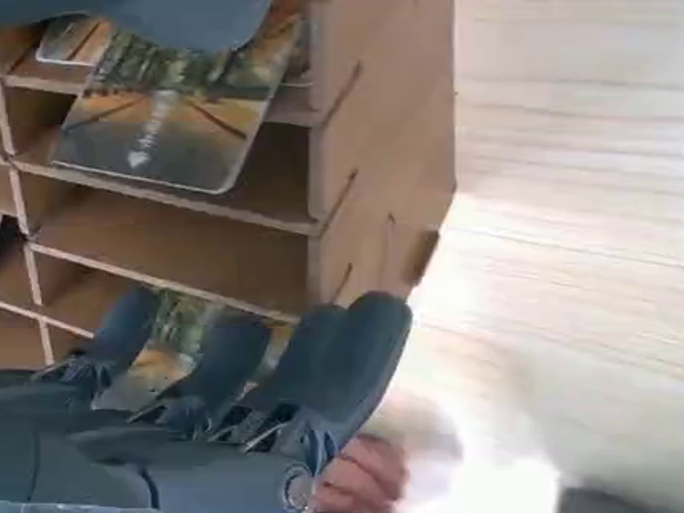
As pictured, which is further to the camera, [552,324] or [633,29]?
[552,324]

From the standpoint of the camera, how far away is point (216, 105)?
0.497ft

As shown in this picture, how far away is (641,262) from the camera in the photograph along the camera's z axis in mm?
261

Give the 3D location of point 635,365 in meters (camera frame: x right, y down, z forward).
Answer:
(0.122, 0.046, 0.305)

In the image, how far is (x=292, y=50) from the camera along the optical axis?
0.494 feet

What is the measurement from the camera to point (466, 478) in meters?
0.460

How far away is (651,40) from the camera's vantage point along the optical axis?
202 millimetres

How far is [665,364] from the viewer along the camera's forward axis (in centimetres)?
29.7

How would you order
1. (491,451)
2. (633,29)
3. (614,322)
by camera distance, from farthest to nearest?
(491,451)
(614,322)
(633,29)

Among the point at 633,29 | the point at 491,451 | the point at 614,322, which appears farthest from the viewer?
the point at 491,451

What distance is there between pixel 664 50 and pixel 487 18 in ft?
0.160

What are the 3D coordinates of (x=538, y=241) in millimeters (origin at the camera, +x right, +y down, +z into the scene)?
(74, -5, 274)

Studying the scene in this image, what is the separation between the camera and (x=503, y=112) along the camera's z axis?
237mm

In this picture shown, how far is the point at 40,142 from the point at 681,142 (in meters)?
0.189

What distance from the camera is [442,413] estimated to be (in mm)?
410

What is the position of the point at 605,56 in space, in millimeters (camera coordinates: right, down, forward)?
(74, -57, 210)

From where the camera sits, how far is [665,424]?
32.8 cm

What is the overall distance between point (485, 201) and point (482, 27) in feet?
0.235

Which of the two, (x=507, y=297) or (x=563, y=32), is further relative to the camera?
(x=507, y=297)

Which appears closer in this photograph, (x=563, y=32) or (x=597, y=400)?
(x=563, y=32)

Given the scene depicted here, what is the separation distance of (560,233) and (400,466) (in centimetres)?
25.5

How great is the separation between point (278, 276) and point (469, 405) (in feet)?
0.794

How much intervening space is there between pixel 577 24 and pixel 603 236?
8.4 centimetres
